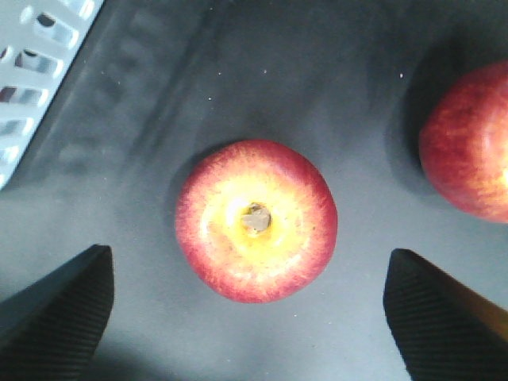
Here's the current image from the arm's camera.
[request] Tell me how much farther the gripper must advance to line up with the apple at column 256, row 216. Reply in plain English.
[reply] The remaining forward travel before the fingers are even with the apple at column 256, row 216 is 5.1 cm.
